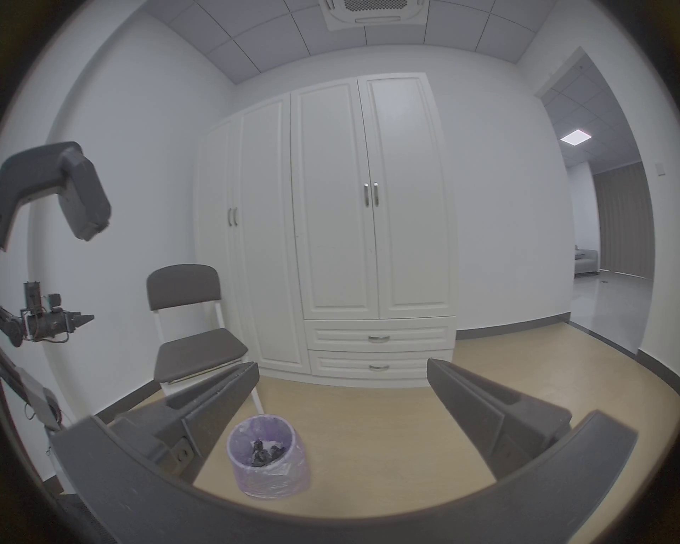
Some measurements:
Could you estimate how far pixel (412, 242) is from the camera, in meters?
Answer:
0.810
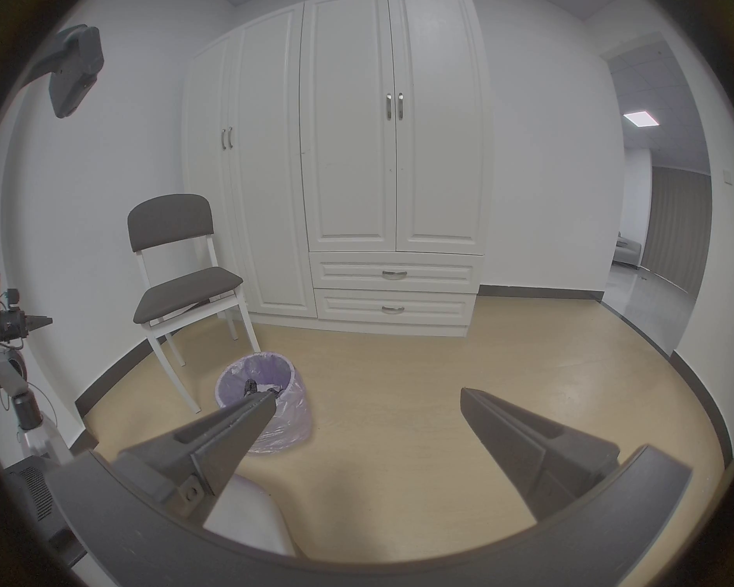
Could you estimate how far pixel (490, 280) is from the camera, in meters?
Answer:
1.395
